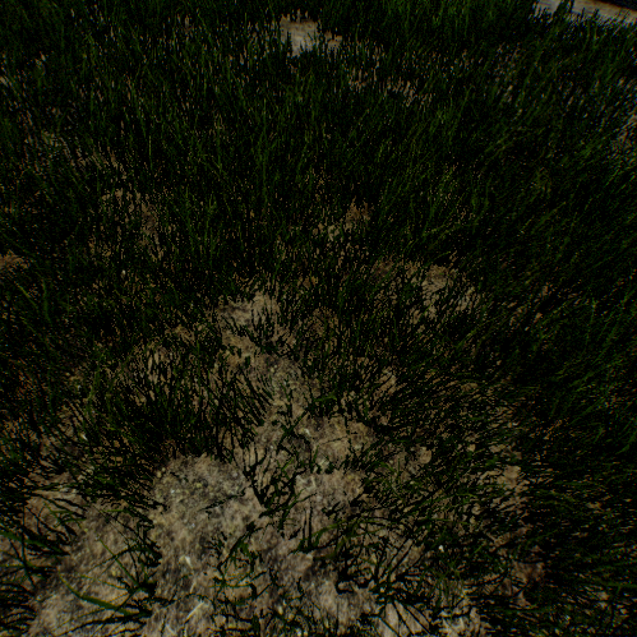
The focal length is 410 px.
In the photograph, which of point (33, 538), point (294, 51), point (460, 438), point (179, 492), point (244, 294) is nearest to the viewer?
point (33, 538)

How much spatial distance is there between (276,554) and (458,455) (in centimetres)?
119

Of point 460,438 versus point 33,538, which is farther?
point 460,438

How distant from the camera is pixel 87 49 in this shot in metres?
4.92

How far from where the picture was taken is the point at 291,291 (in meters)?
3.35

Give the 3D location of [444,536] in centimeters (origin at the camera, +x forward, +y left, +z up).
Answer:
(214, -64, -113)

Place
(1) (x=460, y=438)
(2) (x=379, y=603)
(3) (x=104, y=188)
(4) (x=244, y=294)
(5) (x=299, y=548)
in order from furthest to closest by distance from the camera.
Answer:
(3) (x=104, y=188)
(4) (x=244, y=294)
(1) (x=460, y=438)
(5) (x=299, y=548)
(2) (x=379, y=603)

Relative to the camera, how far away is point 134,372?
2.75 meters

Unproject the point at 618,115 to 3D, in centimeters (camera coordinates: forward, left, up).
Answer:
(501, -336, 229)

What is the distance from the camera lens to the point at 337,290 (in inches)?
122

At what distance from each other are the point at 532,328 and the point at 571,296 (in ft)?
3.15

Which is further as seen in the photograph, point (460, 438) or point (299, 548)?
point (460, 438)

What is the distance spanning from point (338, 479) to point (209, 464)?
0.80 meters

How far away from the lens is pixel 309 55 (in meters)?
5.59

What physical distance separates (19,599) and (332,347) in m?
2.30

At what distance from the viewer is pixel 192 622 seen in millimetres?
1973

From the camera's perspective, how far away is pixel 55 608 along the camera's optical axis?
1920 mm

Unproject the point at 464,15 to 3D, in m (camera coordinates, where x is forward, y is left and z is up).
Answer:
(6.53, -2.16, 4.56)

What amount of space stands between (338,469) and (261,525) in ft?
1.85

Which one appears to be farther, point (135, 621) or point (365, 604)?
point (365, 604)

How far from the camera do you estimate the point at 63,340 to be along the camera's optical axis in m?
2.70

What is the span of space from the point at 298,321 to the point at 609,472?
6.81 feet

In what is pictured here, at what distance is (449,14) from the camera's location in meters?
6.11
